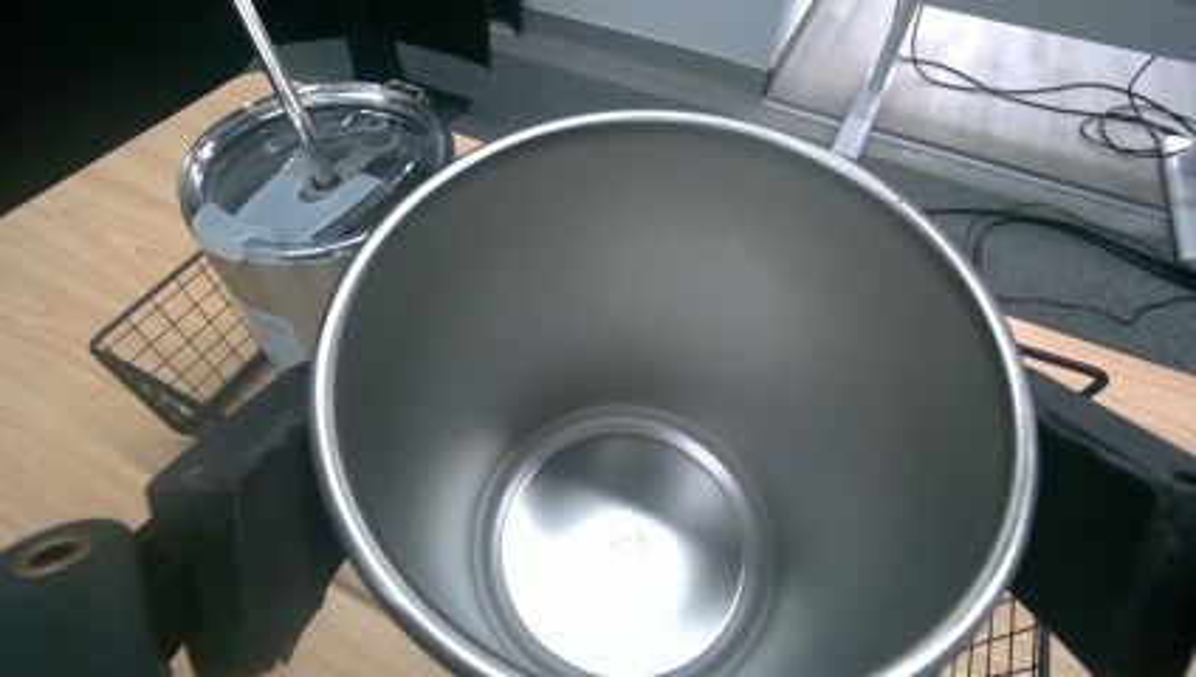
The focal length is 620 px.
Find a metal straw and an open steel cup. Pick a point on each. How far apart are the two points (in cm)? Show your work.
Metal straw: at (283, 88), depth ≈ 18.9 cm
Open steel cup: at (678, 424), depth ≈ 11.7 cm
Difference across the image ≈ 14.7 cm
Depth difference = 18.9 − 11.7 = 7.2 cm
Total distance = √(difference across the image² + depth difference²) = √(14.7² + 7.2²) = 16.4 cm
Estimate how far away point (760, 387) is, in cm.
10.1
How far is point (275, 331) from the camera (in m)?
0.20
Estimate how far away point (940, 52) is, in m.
1.91
